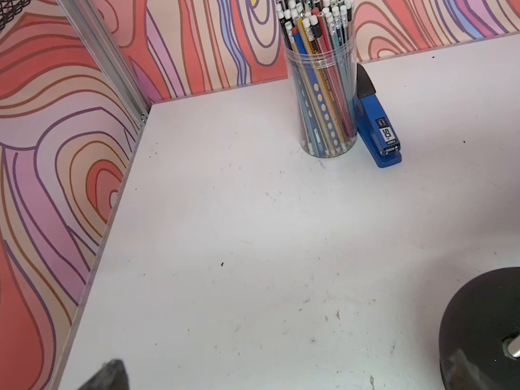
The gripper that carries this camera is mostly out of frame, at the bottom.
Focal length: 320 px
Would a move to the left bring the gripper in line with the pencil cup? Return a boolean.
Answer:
false
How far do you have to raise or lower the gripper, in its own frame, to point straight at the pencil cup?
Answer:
Just 3.6 cm up.
